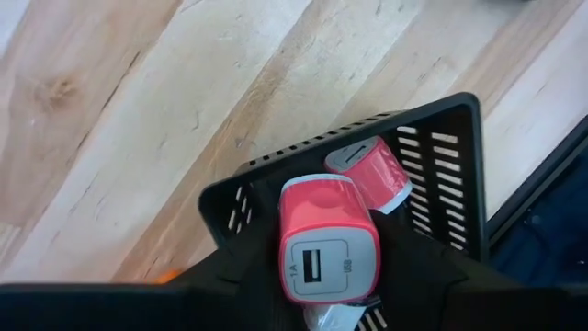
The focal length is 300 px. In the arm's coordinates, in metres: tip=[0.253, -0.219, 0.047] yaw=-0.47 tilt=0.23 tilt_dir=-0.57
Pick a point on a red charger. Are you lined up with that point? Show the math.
Red charger: pixel (328, 244)
Where the gripper would land: (324, 220)
Offset right in the picture ≈ -0.008 m
Offset up in the picture ≈ 0.009 m, ignoring height (the point only appears below the landing spot because of the viewpoint)
Picture right, in the arm's axes = (cos(yaw), sin(yaw)) = (cos(-0.47), sin(-0.47)) = (0.892, -0.453)
Picture up, in the arm's axes = (-sin(yaw), cos(yaw)) = (0.453, 0.892)
Move = offset right · picture right + offset up · picture up = -0.008 · (0.892, -0.453) + 0.009 · (0.453, 0.892) = (-0.003, 0.012) m
Target = tip + move = (0.253, -0.219) + (-0.003, 0.012) = (0.250, -0.207) m
Distance to move = √((-0.003)² + 0.012²) = 0.012 m
Lined up (within 0.02 m)? 0.012 < 0.02, so yes
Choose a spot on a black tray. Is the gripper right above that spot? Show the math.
Black tray: pixel (441, 175)
Where the gripper would land: (324, 220)
Offset right in the picture ≈ 0.068 m
Offset up in the picture ≈ 0.002 m
Picture right, in the arm's axes = (cos(yaw), sin(yaw)) = (cos(-0.47), sin(-0.47)) = (0.892, -0.453)
Picture up, in the arm's axes = (-sin(yaw), cos(yaw)) = (0.453, 0.892)
Move = offset right · picture right + offset up · picture up = 0.068 · (0.892, -0.453) + 0.002 · (0.453, 0.892) = (0.062, -0.029) m
Target = tip + move = (0.253, -0.219) + (0.062, -0.029) = (0.315, -0.248) m
Distance to move = √(0.062² + (-0.029)²) = 0.068 m
Lined up (within 0.02 m)? 0.068 ≥ 0.02, so no
